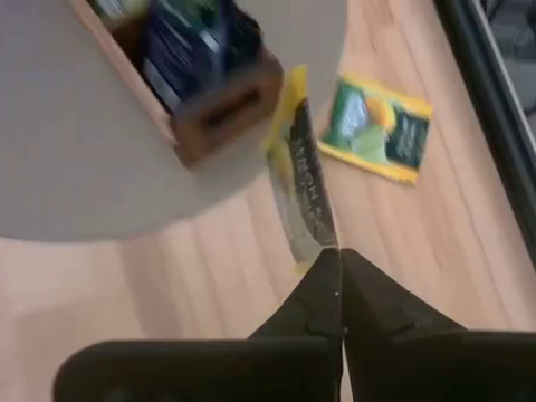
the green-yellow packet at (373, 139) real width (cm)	7.2
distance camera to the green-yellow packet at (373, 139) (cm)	26.2
